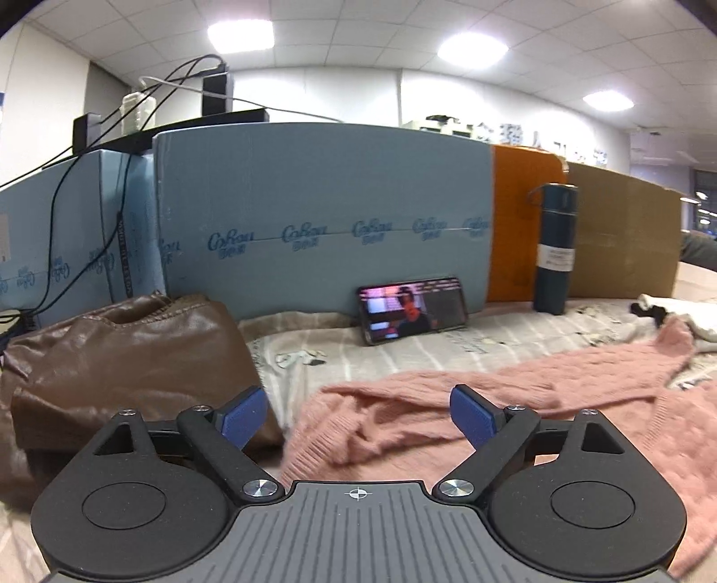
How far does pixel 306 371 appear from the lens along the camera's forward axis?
323 millimetres

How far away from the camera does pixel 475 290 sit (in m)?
0.508

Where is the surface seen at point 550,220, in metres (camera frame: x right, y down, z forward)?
(0.310, -0.144, 0.474)

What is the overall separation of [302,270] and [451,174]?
0.812 feet

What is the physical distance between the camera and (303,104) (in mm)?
3365

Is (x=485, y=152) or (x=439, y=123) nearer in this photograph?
(x=485, y=152)

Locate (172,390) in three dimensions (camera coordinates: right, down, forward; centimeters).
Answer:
(-12.6, 5.5, 19.3)

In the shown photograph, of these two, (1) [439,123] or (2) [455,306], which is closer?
(2) [455,306]

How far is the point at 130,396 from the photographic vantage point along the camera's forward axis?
0.565ft

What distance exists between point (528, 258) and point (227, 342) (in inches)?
20.34

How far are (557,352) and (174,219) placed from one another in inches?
18.20

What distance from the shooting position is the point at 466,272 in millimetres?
490

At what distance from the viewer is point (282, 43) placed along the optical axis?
2.588 metres

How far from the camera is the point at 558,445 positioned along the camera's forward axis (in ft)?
0.262

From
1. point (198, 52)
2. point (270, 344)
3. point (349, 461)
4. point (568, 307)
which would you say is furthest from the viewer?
point (198, 52)

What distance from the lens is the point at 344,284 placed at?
0.417 meters

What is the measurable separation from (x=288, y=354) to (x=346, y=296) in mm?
116

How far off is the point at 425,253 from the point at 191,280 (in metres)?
0.304

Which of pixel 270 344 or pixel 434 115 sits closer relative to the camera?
pixel 270 344

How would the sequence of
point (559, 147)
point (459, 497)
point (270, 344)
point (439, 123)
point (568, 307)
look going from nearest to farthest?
point (459, 497) < point (270, 344) < point (568, 307) < point (439, 123) < point (559, 147)

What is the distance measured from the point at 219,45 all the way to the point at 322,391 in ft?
11.961

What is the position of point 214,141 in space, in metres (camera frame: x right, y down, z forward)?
(-0.162, -0.184, 0.311)

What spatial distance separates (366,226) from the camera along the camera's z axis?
0.408 m
